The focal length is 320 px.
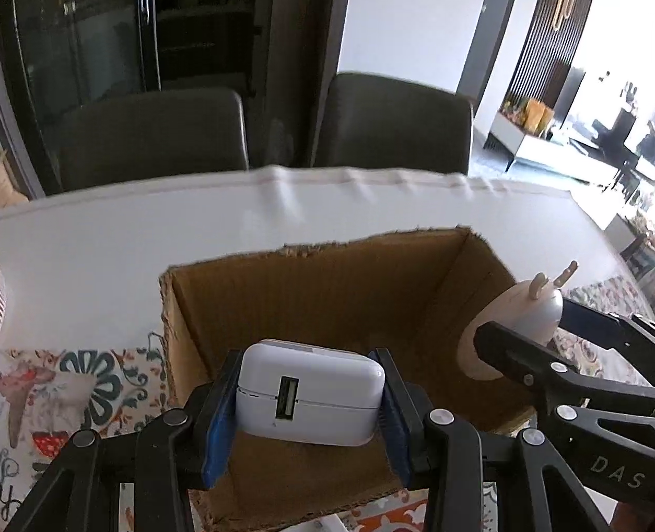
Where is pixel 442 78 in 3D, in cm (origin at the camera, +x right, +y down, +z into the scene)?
(53.5, -85.9, 122.2)

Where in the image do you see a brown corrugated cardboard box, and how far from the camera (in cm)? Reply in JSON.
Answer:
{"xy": [311, 287], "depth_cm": 22.5}

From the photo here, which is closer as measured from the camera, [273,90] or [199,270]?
[199,270]

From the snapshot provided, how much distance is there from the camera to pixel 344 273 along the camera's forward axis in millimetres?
225

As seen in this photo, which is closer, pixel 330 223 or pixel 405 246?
pixel 405 246

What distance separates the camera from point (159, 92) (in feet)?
1.43

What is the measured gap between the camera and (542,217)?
1.858 feet

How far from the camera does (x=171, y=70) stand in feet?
7.67

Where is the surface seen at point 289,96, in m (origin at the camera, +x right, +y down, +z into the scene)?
(-0.170, -0.816, 1.382)

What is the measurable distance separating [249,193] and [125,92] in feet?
3.68

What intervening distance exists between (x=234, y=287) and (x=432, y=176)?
0.48 meters

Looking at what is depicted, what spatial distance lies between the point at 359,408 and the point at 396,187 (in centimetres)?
48.4

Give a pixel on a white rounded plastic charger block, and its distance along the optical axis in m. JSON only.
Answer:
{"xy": [310, 399], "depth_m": 0.084}

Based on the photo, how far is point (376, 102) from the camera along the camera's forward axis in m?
0.64

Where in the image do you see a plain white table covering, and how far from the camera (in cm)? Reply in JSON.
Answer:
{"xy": [207, 224], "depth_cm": 40.6}

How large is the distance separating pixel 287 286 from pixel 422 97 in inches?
25.29

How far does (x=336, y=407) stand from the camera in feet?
0.28

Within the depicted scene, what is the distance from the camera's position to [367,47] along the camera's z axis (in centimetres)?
105.8

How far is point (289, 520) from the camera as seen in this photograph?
101 millimetres

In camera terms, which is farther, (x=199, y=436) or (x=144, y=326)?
(x=144, y=326)
